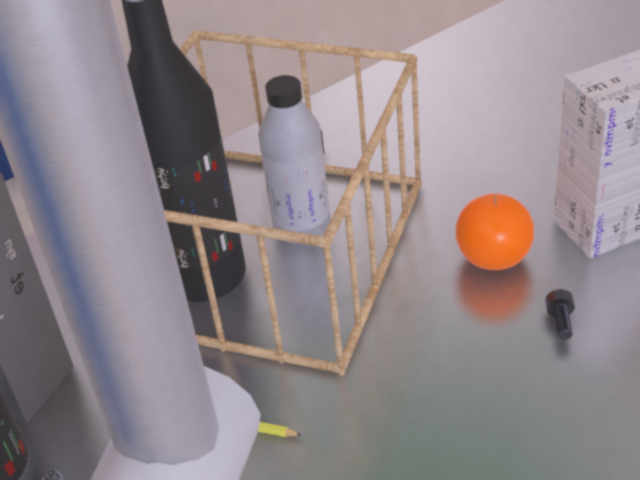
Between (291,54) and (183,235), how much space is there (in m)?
1.94

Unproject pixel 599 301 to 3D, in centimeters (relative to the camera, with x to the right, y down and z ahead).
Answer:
(23.3, 5.1, 90.2)

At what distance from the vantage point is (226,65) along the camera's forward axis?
2.76 m

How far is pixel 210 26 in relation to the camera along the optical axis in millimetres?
2905

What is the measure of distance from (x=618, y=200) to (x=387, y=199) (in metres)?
0.19

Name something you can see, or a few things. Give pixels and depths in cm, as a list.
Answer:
- bolt (561, 311): 87.5 cm

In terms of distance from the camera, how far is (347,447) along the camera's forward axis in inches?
32.15

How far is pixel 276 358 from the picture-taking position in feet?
2.89

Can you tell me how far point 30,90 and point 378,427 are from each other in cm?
47.4

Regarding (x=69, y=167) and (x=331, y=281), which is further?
(x=331, y=281)

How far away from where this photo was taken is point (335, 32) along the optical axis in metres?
2.83

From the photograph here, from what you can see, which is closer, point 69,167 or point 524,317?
point 69,167

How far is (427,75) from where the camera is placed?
116.4cm

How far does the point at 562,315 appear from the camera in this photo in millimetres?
872

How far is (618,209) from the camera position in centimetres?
91.3

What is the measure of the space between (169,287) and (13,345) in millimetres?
336

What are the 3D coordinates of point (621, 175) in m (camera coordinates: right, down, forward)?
(0.247, -0.053, 0.887)

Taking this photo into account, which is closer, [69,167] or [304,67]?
[69,167]
